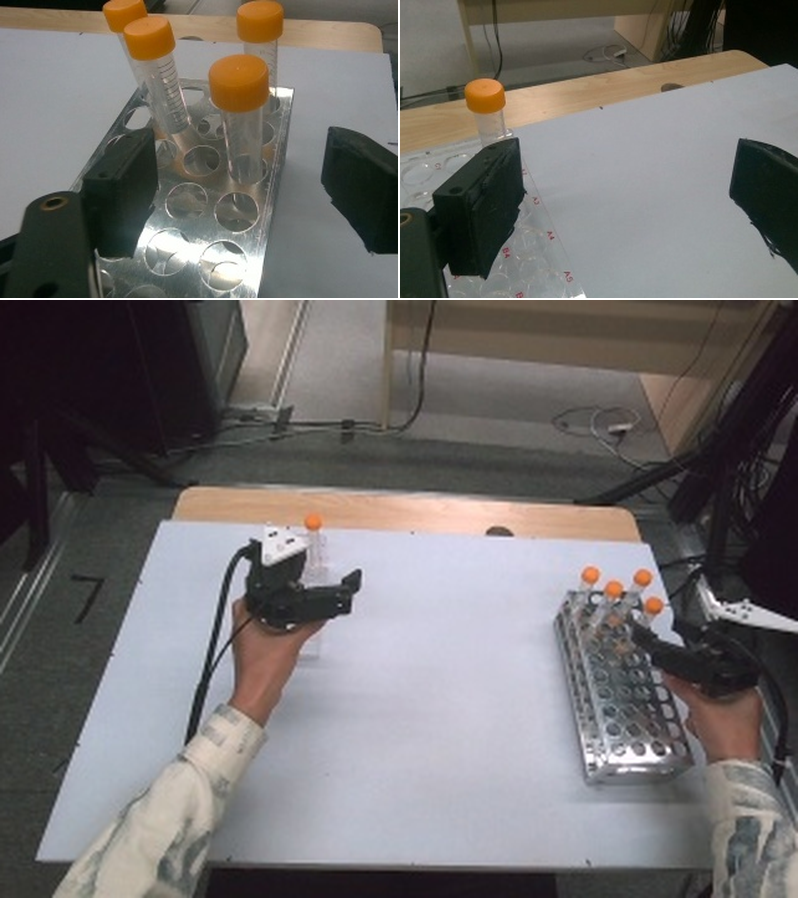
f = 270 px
Guess how far the metal rack near (207, 247) is from the lens. Measure in centimeters. No need to be exact.
Answer:
11
I want to know how far the spot at (377, 78) is from the camera. Measure in centimeters. No need to be exact.
Answer:
25
If you measured straight from the metal rack near (207, 247) to the spot at (377, 78) with a ruler, what would you get? Measure in centimeters. No need to be exact.
Answer:
25
how far is the spot at (207, 283) from the spot at (109, 276) in real life
Measure in centimeters. No need to be exact.
Answer:
4
Is the spot at (279, 48) more distant from the camera than 10 cm? Write 1 for yes and 0 for no.
Answer:
1
Tell me how far into the scene the spot at (207, 283) sits, measured from the camera. Measure in centimeters. No need to be exact.
Answer:
10
What's the distance between the spot at (66, 187) and the spot at (279, 48)? Measure in centimeters. No need to be exact.
Answer:
26
Where along the depth axis is the spot at (109, 276), counting from the camera? Measure in centimeters. No need to be exact.
Answer:
11
